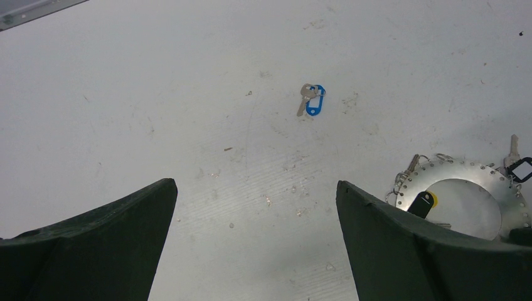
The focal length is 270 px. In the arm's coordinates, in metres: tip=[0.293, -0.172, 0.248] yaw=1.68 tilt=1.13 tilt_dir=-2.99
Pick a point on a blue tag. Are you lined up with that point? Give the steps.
Blue tag: at (315, 103)
Going straight down, the gripper lands at: (276, 207)
Offset right in the picture ≈ 0.058 m
Offset up in the picture ≈ 0.153 m
Picture right, in the arm's axes = (cos(yaw), sin(yaw)) = (cos(1.68), sin(1.68)) = (-0.109, 0.994)
Picture up, in the arm's axes = (-sin(yaw), cos(yaw)) = (-0.994, -0.109)
Move = offset right * picture right + offset up * picture up = 0.058 * (-0.109, 0.994) + 0.153 * (-0.994, -0.109) = (-0.158, 0.041) m
Goal = tip + move = (0.293, -0.172) + (-0.158, 0.041) = (0.135, -0.131) m
Length of the move = sqrt((-0.158)^2 + 0.041^2) = 0.163 m
Lined up (within 0.02 m)? 0.163 >= 0.02, so no
